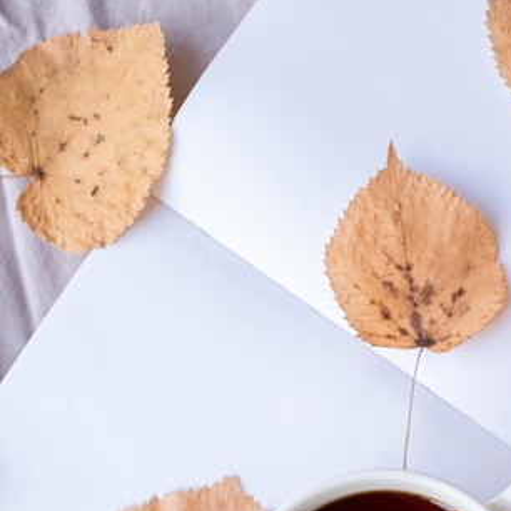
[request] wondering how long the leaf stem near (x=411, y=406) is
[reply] 1.6 in
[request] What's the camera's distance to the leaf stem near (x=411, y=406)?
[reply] 22.3 in
